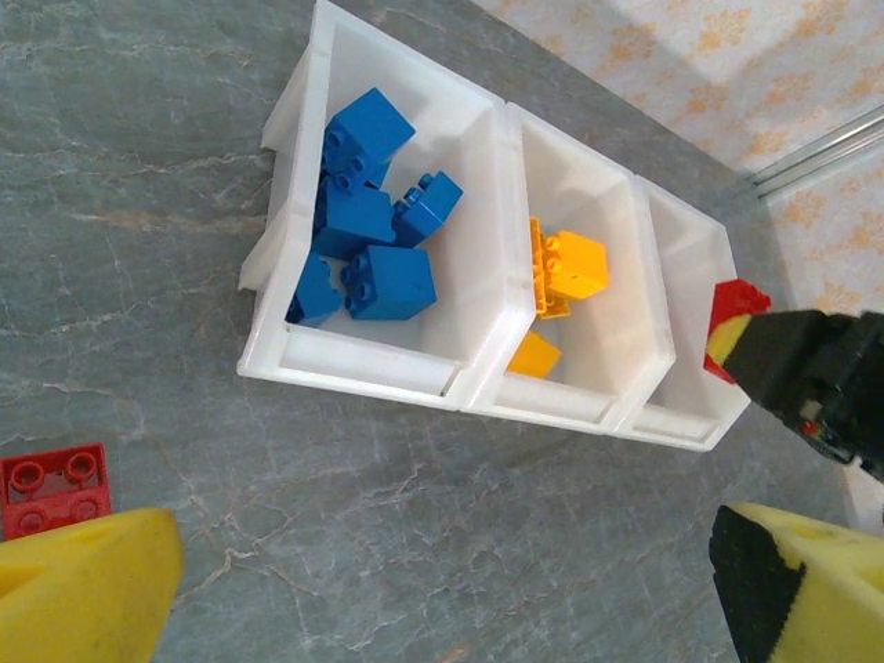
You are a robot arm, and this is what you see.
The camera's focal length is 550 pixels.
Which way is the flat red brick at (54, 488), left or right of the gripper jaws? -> Left.
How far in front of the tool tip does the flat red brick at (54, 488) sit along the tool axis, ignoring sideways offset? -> 80 millimeters.
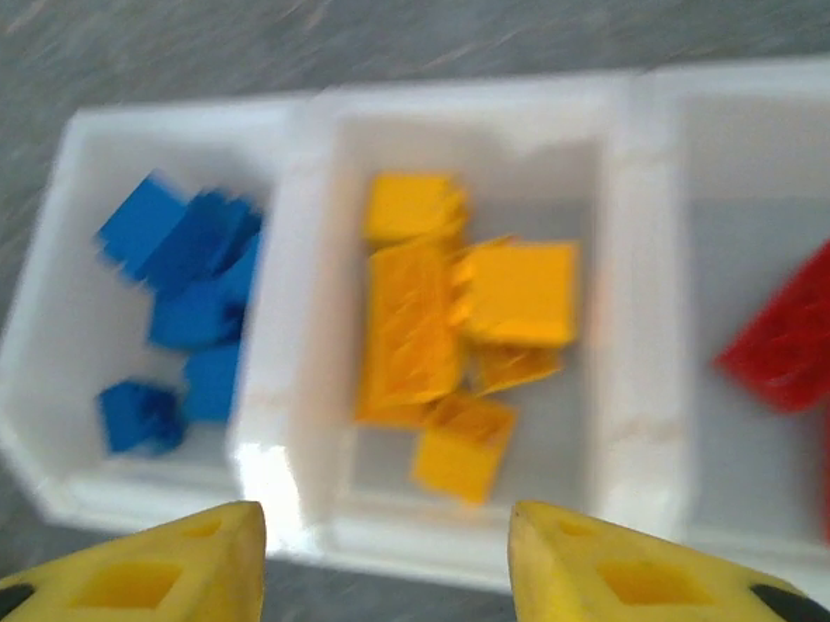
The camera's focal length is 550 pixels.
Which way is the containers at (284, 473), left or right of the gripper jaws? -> Left.
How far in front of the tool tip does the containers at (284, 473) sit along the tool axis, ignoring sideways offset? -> 76 millimeters.
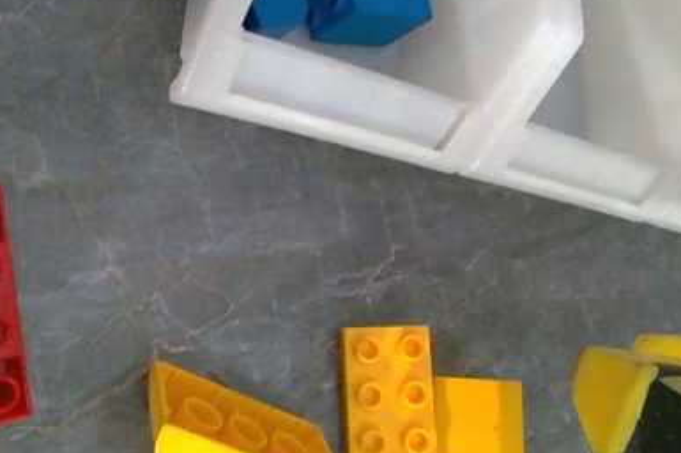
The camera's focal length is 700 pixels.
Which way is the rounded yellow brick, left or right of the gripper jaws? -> Left.
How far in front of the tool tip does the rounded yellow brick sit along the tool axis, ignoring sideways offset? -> 70 millimeters.
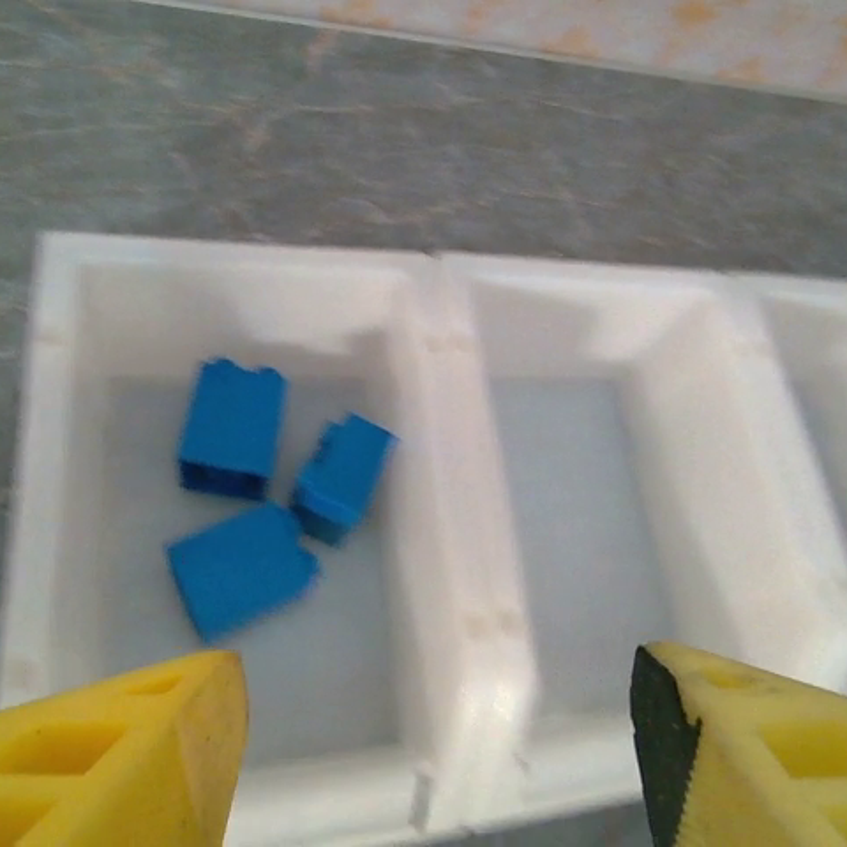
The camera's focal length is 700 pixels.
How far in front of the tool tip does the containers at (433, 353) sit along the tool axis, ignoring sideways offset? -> 139 millimeters.
